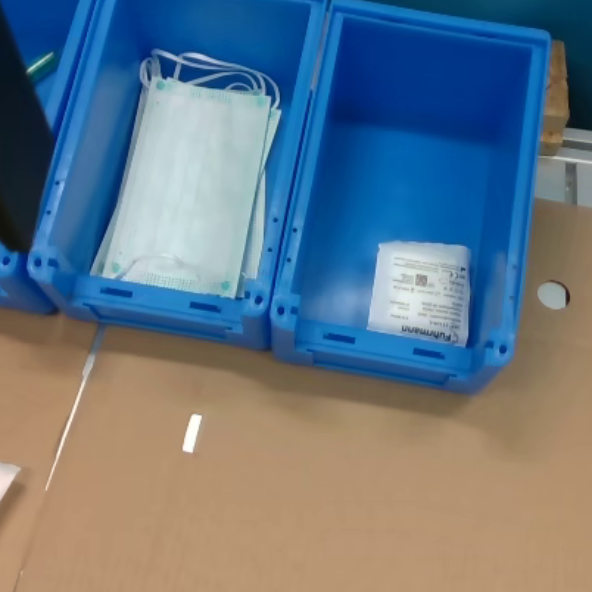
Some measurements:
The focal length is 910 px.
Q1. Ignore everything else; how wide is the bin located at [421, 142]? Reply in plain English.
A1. The breadth of the bin located at [421, 142] is about 14.8 centimeters.

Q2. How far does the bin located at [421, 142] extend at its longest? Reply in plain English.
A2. In real life, the bin located at [421, 142] is about 24.6 centimeters long.

